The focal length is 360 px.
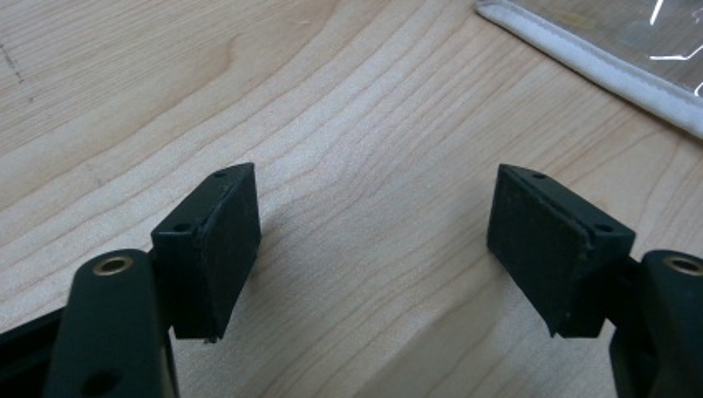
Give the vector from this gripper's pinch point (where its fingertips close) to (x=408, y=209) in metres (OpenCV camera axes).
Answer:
(0.013, 0.008, 0.001)

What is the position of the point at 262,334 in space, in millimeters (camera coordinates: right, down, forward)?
(-23, 35, 93)

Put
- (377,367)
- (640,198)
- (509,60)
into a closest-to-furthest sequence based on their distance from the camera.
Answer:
(377,367)
(640,198)
(509,60)

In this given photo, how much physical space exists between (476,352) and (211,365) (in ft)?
0.220

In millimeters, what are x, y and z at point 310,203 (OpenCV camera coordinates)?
(-12, 1, 110)

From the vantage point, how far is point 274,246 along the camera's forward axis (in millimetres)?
104

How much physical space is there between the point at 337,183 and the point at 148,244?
5.8 cm

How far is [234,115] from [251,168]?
0.132ft

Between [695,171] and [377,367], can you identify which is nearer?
[377,367]

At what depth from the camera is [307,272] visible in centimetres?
10.0

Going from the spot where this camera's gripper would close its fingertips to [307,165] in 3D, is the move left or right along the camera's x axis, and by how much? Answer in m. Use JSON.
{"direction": "left", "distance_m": 0.019}

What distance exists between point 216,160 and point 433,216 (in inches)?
2.80

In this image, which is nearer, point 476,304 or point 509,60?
point 476,304

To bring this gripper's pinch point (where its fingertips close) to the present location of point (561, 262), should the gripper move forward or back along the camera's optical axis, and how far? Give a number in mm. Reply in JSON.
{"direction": "back", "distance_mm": 38}

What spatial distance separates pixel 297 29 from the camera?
142 mm

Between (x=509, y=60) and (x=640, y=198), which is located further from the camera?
(x=509, y=60)

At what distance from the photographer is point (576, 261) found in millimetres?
66

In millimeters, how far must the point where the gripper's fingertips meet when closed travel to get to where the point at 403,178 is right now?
13

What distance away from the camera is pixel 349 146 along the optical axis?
119 mm

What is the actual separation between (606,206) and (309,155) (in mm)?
94

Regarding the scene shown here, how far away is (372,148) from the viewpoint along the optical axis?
0.119 metres

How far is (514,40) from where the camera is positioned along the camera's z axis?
0.141 meters

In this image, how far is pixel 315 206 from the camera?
0.109m

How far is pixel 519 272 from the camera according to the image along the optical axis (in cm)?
8.3

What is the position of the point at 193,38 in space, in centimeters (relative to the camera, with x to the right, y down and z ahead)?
(-6.2, -6.2, 13.9)

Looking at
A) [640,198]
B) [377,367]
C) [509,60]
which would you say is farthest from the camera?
[509,60]

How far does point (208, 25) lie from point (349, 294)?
0.391ft
